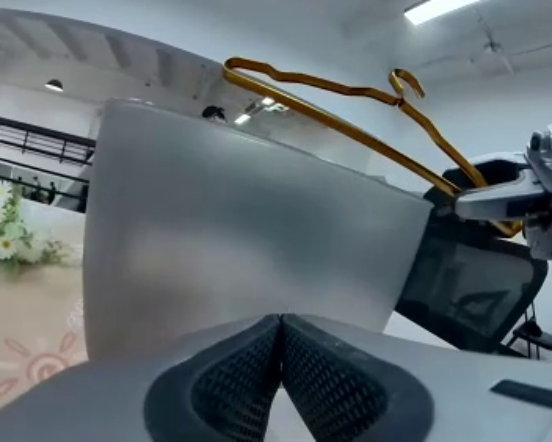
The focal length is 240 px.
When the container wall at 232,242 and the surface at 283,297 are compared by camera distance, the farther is the surface at 283,297.
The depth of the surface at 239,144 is 16.1 cm.
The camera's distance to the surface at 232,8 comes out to 231.3 cm.
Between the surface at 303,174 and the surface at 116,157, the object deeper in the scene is the surface at 303,174.
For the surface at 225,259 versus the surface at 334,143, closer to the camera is the surface at 225,259.
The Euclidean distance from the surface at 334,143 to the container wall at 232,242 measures 490.7 cm.
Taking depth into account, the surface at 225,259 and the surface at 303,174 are 9.1 cm apart.
